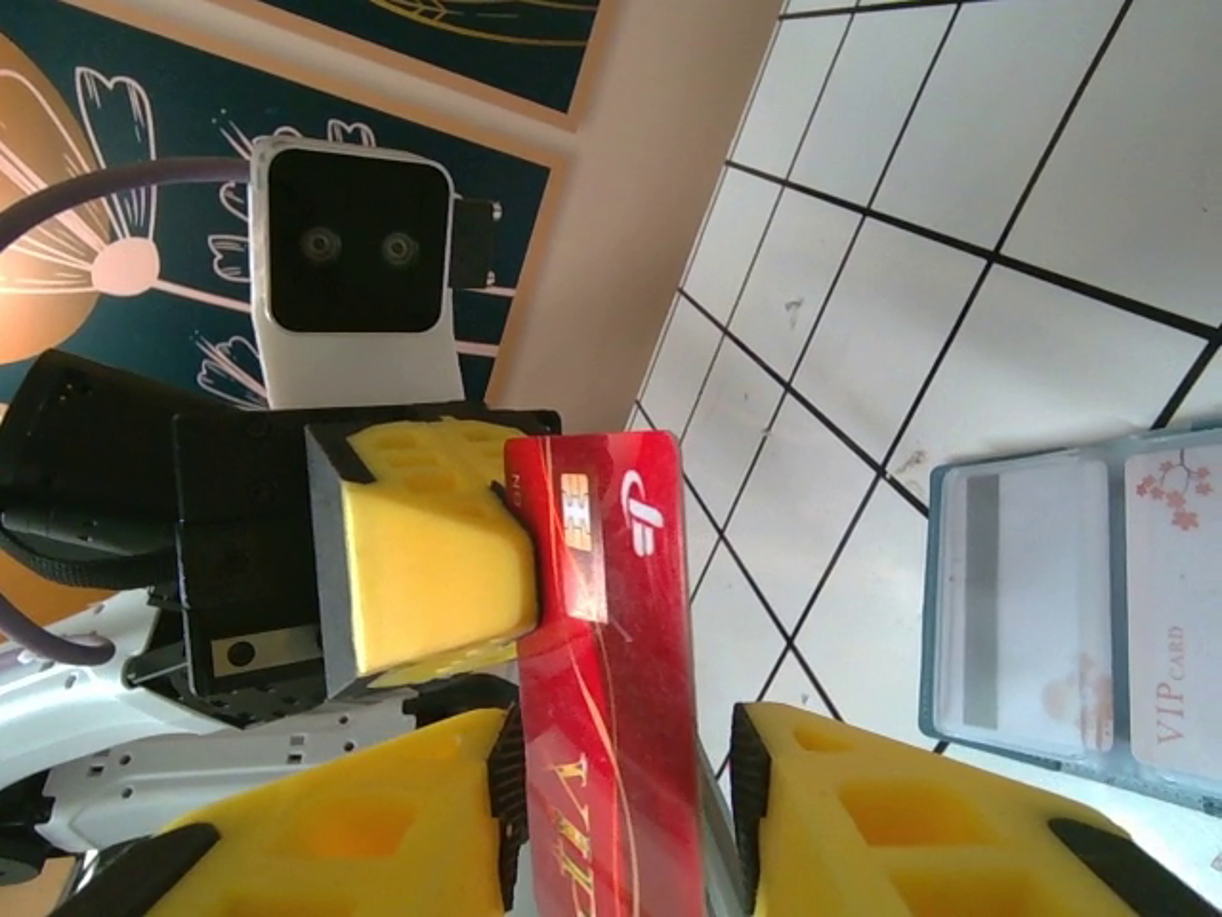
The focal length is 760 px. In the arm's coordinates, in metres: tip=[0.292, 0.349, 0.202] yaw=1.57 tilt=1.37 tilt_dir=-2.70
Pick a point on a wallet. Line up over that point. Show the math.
Wallet: at (1070, 591)
Going straight down, the gripper lands: right of the picture
Offset right in the picture: about -0.049 m
Offset up in the picture: about 0.077 m
Picture right, in the arm's axes = (cos(yaw), sin(yaw)) = (cos(1.57), sin(1.57)) = (0.001, 1.000)
Picture up, in the arm's axes = (-sin(yaw), cos(yaw)) = (-1.000, 0.001)
Move = offset right * picture right + offset up * picture up = -0.049 * (0.001, 1.000) + 0.077 * (-1.000, 0.001) = (-0.077, -0.049) m
Goal = tip + move = (0.292, 0.349) + (-0.077, -0.049) = (0.215, 0.300) m
Length of the move = sqrt((-0.077)^2 + (-0.049)^2) = 0.091 m
Lined up to begin with (within 0.02 m)? 0.091 >= 0.02, so no
